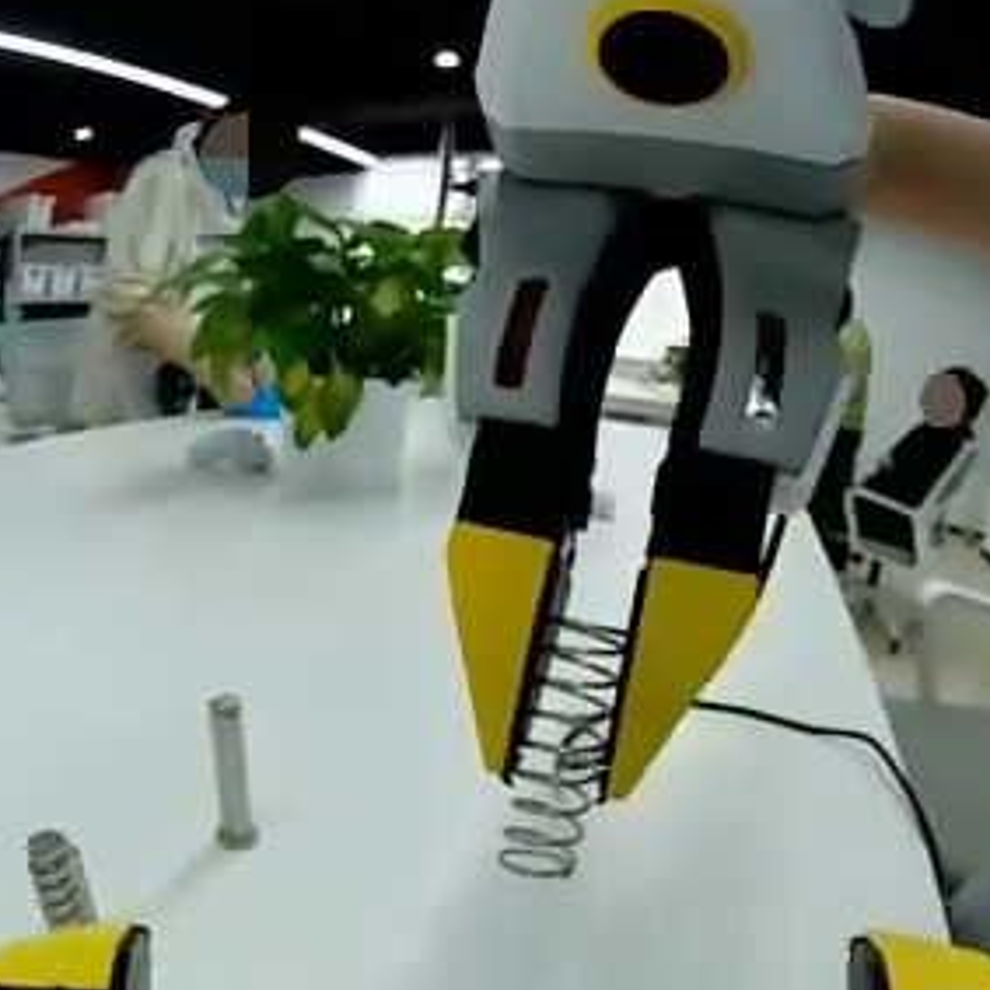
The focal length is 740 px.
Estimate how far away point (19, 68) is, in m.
3.279
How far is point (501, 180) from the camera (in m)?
0.147
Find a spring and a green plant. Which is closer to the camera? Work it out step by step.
Spring: pixel (582, 718), depth ~ 14.0 cm
Green plant: pixel (316, 299), depth ~ 67.2 cm
Compare the depths: 14.0 < 67.2
Answer: spring
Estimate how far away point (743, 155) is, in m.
0.119
